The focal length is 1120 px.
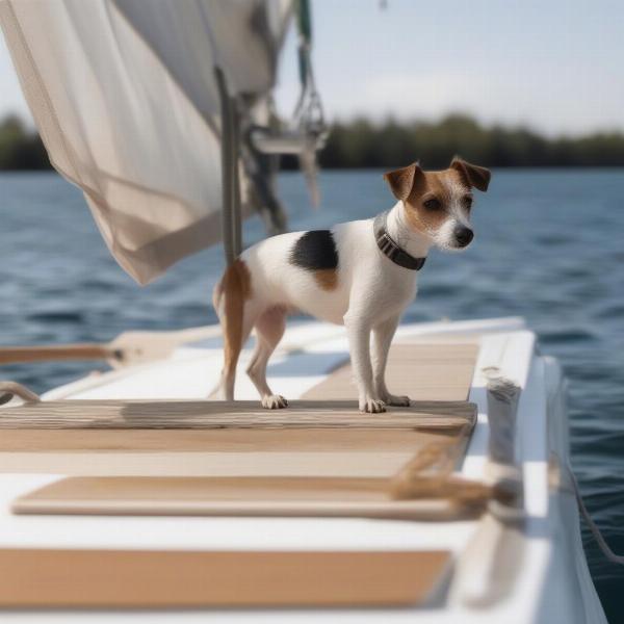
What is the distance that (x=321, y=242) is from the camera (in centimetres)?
258

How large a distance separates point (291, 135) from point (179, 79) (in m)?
0.93

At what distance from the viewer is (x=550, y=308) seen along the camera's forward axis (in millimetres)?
11305

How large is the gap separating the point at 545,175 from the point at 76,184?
214 feet

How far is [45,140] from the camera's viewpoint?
2816 millimetres

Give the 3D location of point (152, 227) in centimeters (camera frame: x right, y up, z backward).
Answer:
(-51, 27, -353)

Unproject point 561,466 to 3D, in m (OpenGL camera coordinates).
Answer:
(0.52, -0.32, -2.34)

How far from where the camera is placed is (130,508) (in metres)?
1.95

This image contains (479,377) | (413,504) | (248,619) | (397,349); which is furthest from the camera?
(397,349)

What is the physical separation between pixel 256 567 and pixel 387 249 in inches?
38.2

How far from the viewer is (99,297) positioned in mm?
12508

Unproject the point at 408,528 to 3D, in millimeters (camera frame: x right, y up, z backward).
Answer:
(159, -357, -1839)

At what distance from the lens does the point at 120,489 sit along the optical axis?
81.0 inches

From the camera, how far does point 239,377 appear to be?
361cm

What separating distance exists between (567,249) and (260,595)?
19029 millimetres

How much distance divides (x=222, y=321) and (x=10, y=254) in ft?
51.7

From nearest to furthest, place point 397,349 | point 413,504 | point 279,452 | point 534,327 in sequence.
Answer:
point 413,504 → point 279,452 → point 397,349 → point 534,327

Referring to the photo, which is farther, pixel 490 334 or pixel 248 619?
pixel 490 334

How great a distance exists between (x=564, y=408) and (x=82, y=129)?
7.26ft

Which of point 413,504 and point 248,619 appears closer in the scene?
point 248,619

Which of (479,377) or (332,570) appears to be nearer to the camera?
(332,570)

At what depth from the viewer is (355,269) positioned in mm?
2525

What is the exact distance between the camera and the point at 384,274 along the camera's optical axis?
97.9 inches
